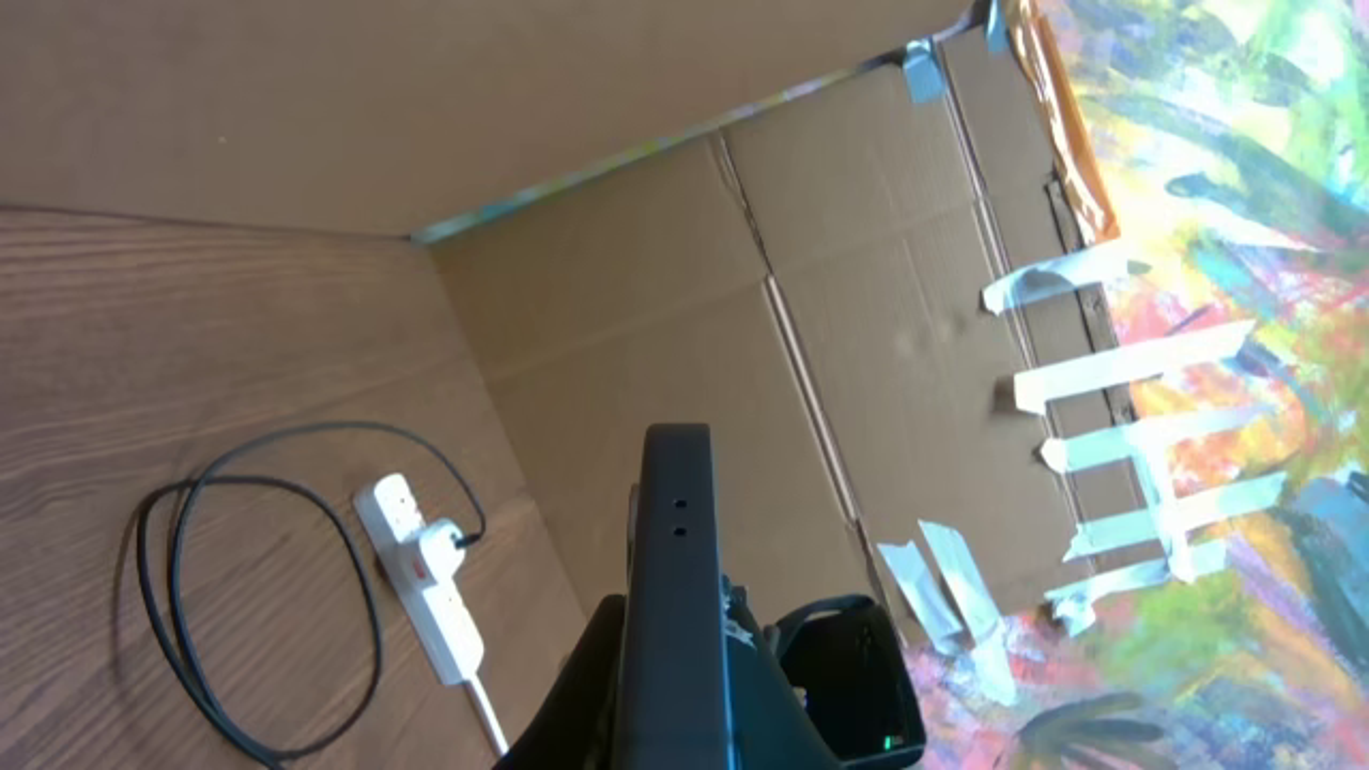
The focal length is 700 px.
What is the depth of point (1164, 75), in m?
0.905
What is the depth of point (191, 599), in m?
0.435
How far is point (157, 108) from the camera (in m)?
0.378
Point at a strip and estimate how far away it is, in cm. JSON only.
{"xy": [1124, 364], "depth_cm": 97.1}
